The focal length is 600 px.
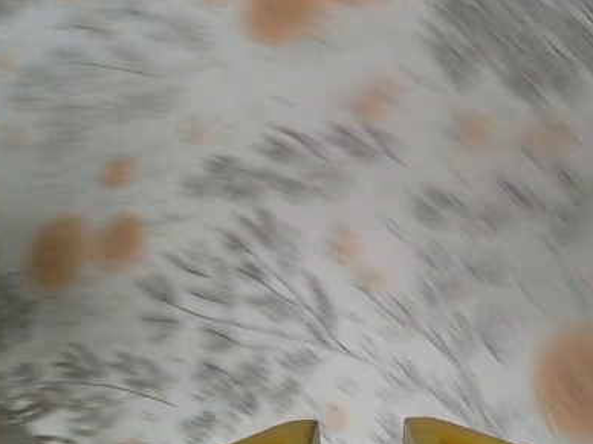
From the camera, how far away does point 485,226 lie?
0.726 ft

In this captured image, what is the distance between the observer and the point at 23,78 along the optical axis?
372 millimetres

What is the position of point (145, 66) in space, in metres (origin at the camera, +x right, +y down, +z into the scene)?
(-0.080, -0.083, 0.327)

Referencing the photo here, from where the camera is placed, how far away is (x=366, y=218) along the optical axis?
245 millimetres

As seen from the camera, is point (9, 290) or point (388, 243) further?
point (9, 290)

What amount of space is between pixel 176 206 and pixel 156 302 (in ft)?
0.15

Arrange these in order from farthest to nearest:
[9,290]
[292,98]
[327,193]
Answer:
1. [9,290]
2. [292,98]
3. [327,193]

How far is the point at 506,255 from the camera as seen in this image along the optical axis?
0.704 feet

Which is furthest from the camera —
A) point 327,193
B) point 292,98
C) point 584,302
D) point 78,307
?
point 78,307

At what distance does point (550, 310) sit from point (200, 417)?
149mm

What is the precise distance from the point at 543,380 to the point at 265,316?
0.374ft

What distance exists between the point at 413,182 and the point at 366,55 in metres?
0.07

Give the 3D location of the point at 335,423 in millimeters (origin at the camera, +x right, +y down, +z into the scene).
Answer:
(15, 77, 229)

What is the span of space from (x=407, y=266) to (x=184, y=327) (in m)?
0.11

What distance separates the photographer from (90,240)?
31.2cm

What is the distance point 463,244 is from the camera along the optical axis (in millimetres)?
223

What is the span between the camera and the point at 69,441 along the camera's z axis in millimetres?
286

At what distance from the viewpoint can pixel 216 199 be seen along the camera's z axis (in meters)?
0.28

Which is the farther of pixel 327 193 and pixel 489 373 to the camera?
pixel 327 193

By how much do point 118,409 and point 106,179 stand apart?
0.380ft

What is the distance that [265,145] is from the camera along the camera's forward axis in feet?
0.91

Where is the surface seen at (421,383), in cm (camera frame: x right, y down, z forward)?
(4.6, 6.0, 21.8)

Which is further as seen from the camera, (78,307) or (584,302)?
(78,307)
